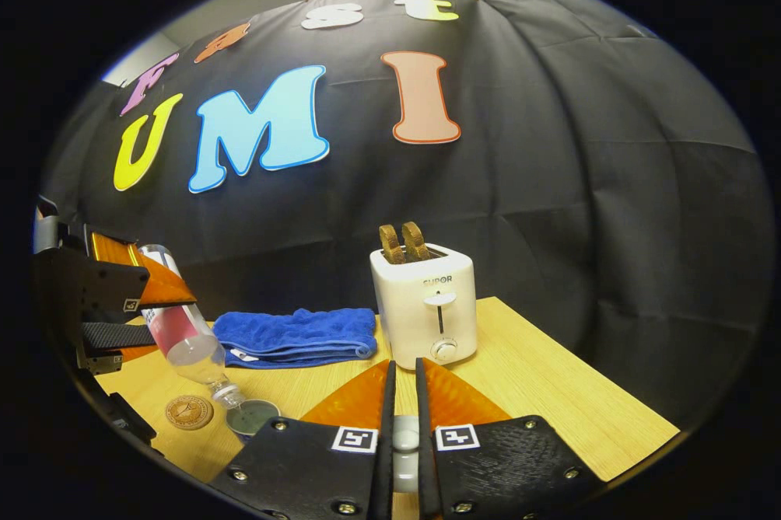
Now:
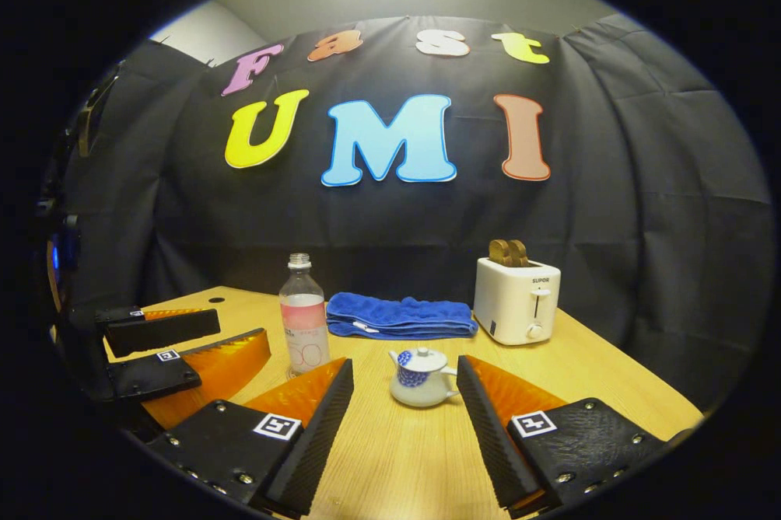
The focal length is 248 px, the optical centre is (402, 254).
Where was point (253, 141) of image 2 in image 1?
[133, 158]
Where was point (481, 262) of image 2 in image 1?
[372, 257]
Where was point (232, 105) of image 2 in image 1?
[125, 124]
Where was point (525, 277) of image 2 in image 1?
[415, 281]
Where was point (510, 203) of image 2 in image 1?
[409, 175]
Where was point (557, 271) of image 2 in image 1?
[467, 261]
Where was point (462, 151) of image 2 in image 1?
[340, 123]
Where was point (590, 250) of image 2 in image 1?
[525, 220]
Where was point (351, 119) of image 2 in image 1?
[217, 113]
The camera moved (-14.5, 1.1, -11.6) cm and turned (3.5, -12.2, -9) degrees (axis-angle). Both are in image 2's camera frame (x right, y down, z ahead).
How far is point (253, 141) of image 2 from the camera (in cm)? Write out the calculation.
In image 1: (133, 158)
Lens distortion: too large to triangulate
Depth ~ 60.7 cm
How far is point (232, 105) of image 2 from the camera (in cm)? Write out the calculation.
In image 1: (125, 124)
Lens distortion: too large to triangulate
Depth ~ 57.9 cm
